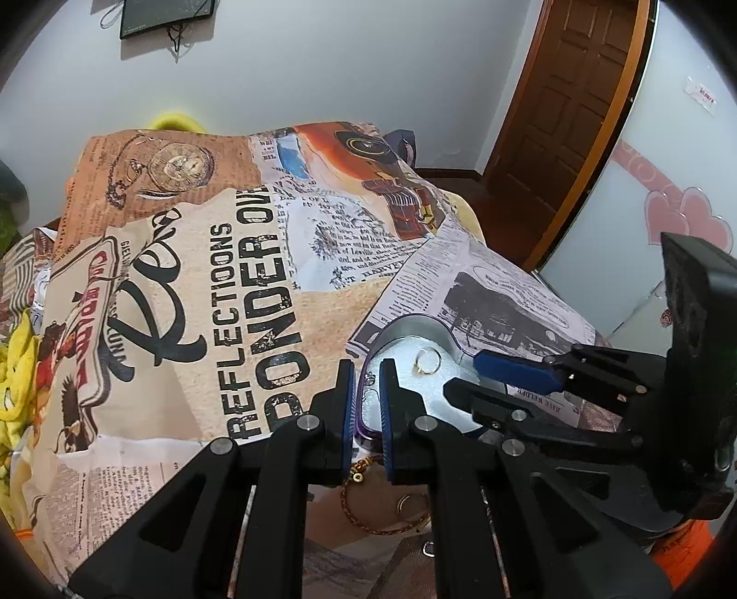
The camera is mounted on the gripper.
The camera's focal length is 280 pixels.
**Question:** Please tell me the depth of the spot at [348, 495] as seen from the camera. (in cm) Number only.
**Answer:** 14.0

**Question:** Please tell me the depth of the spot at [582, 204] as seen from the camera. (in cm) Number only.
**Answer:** 87.6

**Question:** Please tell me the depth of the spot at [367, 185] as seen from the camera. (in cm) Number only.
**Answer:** 50.7

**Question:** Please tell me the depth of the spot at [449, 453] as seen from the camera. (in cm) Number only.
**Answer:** 6.4

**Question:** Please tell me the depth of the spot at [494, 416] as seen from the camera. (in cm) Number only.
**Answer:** 11.9

